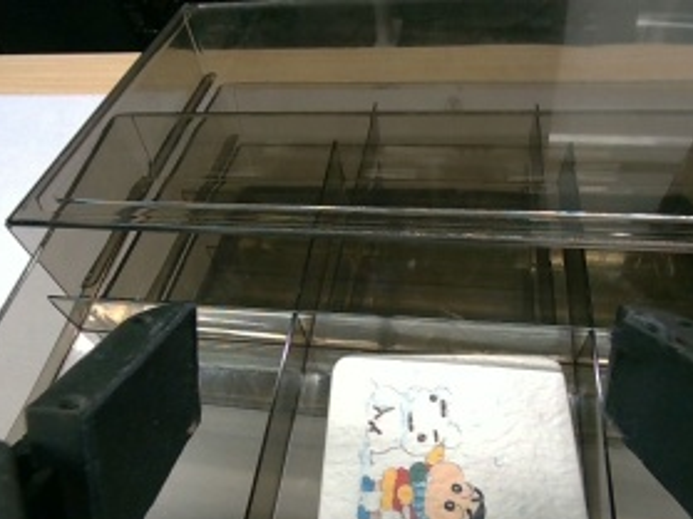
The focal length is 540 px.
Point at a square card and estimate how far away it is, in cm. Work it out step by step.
Location: (453, 500)
Opposite edges: (324, 474), (579, 474)
Size in the image = 579 - 324 = 255 px
True size ≈ 5.7 cm
Depth = focal length × true size / size in the image = 540 × 5.7 / 255 = 12.1 cm
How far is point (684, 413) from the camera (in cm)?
7.8
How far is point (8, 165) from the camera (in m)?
0.34
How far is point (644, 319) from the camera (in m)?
0.09
